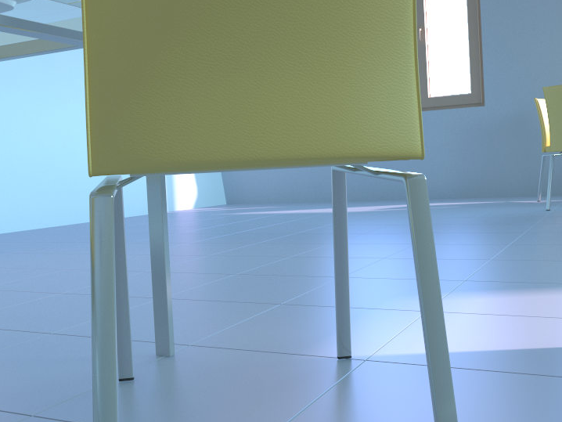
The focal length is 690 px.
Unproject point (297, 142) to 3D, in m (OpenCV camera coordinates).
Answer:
(0.02, -0.07, 0.72)

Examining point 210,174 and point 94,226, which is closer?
point 94,226

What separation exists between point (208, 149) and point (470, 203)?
4.43 metres

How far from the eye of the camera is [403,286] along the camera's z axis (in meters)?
1.82

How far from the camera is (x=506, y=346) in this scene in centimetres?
121

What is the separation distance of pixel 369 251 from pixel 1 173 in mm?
2760

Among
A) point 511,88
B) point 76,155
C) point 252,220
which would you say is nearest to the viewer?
point 252,220

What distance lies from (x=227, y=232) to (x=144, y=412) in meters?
2.63

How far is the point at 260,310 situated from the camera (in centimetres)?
162

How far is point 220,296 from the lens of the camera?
182cm

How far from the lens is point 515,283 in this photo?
178 cm

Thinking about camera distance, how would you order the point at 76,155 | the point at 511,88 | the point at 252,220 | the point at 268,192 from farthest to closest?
1. the point at 268,192
2. the point at 511,88
3. the point at 76,155
4. the point at 252,220

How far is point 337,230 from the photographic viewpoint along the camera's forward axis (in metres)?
1.15

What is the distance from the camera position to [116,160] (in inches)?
27.6

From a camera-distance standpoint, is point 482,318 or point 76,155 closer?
point 482,318

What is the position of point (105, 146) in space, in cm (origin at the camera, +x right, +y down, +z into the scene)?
(-18, -7, 70)

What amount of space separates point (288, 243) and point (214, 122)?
2.29 metres

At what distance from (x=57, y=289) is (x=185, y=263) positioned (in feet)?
1.76

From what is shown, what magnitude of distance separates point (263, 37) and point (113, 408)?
0.40m

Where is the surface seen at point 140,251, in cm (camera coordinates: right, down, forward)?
(-59, 17, 294)

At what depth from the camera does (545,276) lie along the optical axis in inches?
73.2

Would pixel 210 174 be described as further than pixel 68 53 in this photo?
Yes

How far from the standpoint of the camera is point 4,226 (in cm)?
435
